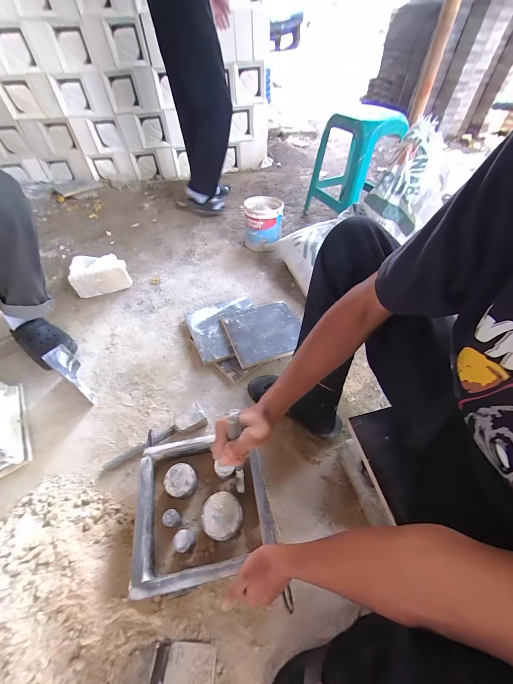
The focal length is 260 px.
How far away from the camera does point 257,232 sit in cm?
119.4

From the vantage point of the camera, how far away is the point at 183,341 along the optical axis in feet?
2.880

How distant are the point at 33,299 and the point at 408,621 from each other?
0.949m

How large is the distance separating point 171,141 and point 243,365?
5.196 ft

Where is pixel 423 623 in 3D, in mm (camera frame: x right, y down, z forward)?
(145, 244, 226)

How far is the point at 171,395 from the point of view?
2.499 ft

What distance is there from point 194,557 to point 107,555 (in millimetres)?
184

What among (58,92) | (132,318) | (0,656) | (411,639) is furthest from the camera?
(58,92)

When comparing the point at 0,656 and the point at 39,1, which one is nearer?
the point at 0,656

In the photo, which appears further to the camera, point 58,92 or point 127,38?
point 58,92

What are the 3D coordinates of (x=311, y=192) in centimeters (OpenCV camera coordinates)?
(32.7, -88.4, 154.3)

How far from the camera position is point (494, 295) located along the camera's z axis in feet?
0.765

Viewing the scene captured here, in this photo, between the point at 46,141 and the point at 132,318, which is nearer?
the point at 132,318

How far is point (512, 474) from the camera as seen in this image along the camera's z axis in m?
0.234

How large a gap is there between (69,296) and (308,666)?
1.195 m

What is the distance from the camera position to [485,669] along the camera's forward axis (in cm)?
19.6

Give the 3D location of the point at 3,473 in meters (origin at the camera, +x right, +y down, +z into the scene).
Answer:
(-0.590, 0.307, 0.607)

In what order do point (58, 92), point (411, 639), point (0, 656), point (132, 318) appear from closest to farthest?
point (411, 639) → point (0, 656) → point (132, 318) → point (58, 92)

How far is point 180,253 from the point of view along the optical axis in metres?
1.193

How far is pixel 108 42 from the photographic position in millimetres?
1181

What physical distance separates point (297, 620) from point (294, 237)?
3.500 feet

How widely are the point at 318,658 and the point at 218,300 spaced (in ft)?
3.090

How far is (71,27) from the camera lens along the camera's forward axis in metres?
1.150
